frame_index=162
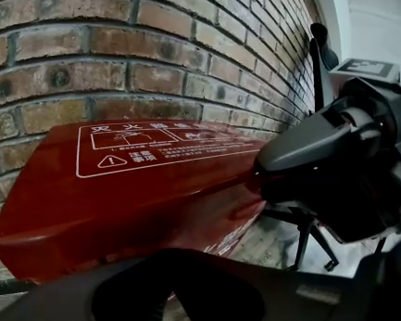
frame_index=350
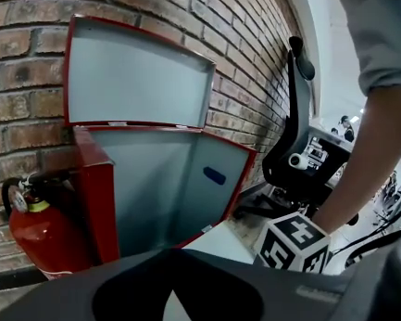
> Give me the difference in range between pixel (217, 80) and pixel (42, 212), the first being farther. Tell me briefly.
Around 34.0cm deeper.
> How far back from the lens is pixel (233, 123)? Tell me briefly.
Its depth is about 61.9cm.
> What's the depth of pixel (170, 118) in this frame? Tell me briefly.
About 34.6cm.
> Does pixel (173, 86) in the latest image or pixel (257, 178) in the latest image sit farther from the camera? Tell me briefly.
Pixel (257, 178) in the latest image, I'd say.
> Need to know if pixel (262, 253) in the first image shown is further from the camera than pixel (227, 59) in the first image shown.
yep
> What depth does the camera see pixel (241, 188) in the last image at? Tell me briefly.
The depth is 35.8cm.
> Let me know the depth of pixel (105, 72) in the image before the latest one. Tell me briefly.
The camera is 17.8cm from pixel (105, 72) in the image before the latest one.
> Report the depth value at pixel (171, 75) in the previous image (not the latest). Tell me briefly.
I'd estimate 26.1cm.
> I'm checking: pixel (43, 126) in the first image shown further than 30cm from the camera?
nope
